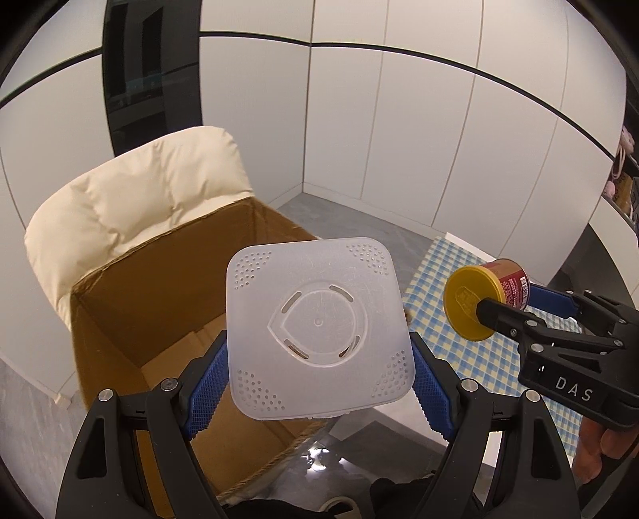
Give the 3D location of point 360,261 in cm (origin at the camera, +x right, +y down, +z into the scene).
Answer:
(1.9, -0.4, 11.1)

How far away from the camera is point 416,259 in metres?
1.236

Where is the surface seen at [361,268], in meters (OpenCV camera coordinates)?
(0.020, -0.001, 0.110)

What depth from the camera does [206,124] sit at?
766 millimetres

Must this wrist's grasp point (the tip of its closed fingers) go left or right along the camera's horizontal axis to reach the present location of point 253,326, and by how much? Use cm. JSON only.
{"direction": "left", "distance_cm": 2.7}

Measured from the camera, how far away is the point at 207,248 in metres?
0.326

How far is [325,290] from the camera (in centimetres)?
10.6

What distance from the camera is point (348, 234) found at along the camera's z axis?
1344mm

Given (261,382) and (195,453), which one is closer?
(261,382)

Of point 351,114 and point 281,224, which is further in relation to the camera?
point 351,114

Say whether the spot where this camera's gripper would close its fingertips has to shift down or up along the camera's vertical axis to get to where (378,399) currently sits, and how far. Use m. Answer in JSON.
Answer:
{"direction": "down", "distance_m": 0.019}

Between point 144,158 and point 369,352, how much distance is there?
517 millimetres

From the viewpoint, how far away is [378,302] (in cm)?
10.5

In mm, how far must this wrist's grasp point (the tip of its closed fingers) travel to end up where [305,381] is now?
40

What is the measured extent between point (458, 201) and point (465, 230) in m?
0.185

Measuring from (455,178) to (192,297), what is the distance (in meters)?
1.285

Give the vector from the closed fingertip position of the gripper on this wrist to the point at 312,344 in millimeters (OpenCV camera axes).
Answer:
(-2, -4, -33)

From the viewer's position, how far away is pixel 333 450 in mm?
594

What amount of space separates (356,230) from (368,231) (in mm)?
72

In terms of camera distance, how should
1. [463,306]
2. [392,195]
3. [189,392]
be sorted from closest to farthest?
[189,392], [463,306], [392,195]

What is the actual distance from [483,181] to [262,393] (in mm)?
1358

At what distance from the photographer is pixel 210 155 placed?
1.422 feet

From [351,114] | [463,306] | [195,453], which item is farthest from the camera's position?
[351,114]

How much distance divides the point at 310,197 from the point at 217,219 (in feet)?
4.525

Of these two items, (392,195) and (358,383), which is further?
(392,195)

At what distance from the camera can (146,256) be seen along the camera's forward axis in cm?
25.4

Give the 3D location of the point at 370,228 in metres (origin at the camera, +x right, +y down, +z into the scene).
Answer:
(0.310, -0.240, 1.405)
